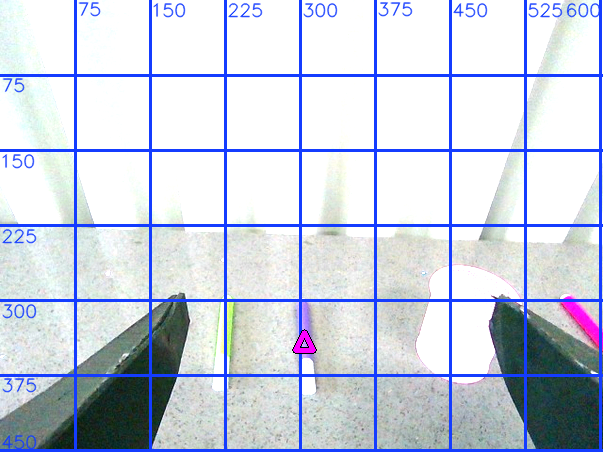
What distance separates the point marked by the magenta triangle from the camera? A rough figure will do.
44 centimetres.

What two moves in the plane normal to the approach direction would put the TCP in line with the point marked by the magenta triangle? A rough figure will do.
0 centimetres to the left / 26 centimetres down.

